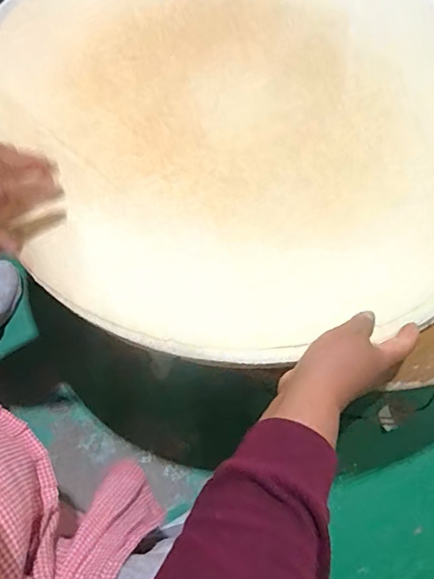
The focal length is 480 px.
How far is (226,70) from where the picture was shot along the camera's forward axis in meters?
0.574

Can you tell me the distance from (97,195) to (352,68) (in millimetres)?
346

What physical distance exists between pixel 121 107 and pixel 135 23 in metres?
0.127

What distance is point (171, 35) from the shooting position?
1.915 feet

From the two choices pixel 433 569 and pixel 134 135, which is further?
pixel 433 569

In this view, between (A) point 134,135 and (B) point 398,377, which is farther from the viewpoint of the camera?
(A) point 134,135

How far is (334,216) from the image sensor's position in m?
0.512

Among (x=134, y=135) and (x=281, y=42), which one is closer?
(x=134, y=135)

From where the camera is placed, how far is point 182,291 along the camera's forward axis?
462 millimetres

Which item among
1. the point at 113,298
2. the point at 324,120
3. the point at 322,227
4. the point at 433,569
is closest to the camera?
the point at 113,298

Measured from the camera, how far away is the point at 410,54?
610 millimetres

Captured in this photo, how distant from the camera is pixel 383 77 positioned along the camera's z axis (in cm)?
59.7

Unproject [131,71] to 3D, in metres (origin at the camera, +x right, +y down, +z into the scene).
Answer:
(-0.102, -0.253, 0.558)

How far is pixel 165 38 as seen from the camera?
1.899 feet

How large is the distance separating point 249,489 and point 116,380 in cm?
48.5

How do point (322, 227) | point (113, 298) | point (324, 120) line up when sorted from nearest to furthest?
point (113, 298), point (322, 227), point (324, 120)

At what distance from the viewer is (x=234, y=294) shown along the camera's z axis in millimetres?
467

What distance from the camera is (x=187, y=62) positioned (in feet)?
1.878

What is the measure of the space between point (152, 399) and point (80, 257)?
35.3 cm

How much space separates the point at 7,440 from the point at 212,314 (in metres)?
0.218

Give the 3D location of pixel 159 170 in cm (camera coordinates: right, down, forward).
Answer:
(-6.4, -12.8, 51.9)

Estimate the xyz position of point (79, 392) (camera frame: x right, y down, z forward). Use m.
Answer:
(-0.222, 0.166, 0.753)
